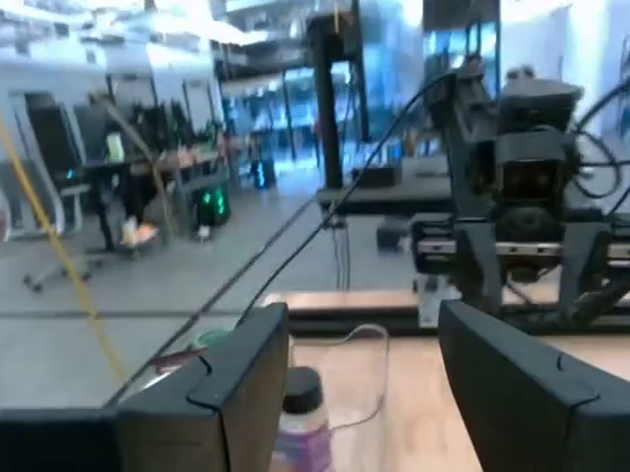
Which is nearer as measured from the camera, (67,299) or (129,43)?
(67,299)

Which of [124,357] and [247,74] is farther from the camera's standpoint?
[247,74]

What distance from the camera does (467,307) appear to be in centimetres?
9.8

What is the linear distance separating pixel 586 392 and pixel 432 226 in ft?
1.004

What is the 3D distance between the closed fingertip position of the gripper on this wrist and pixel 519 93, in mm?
325

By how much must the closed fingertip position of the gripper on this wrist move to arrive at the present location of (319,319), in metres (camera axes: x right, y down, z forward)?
(-0.004, 0.123, 0.618)

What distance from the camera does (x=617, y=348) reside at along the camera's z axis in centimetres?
55.6

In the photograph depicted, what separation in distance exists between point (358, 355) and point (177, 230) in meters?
4.348

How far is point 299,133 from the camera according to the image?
17.810ft

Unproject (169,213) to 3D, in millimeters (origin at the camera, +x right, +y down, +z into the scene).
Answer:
(-1561, -245, 4593)

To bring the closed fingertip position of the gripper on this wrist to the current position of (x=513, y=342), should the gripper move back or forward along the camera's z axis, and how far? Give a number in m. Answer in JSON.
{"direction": "back", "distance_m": 0.031}

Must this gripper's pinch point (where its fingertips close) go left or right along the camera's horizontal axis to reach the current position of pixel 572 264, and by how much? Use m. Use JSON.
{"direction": "right", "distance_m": 0.169}

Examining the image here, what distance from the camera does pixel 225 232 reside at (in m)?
4.788

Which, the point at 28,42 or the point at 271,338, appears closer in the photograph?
the point at 271,338

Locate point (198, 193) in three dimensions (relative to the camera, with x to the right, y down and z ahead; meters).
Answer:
(-1.301, -0.476, 4.781)

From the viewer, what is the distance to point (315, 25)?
1038 millimetres

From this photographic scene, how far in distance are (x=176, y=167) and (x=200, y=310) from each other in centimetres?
221.6

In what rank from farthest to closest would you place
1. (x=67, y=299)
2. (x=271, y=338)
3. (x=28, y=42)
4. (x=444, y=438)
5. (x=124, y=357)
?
(x=28, y=42), (x=67, y=299), (x=124, y=357), (x=444, y=438), (x=271, y=338)

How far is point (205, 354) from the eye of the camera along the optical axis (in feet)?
0.247

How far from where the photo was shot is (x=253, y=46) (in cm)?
521.0

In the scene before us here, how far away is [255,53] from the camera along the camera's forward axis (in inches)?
205.88

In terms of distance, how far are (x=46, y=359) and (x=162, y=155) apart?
2650 millimetres

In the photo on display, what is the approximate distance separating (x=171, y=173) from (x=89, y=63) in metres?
1.753

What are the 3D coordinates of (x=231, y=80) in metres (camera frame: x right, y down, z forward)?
(-1.034, -1.924, 5.286)

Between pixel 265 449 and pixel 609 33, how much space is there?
19.697 feet

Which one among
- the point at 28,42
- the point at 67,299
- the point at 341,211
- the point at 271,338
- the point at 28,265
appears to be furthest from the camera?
the point at 28,42

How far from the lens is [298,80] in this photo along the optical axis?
17.220 feet
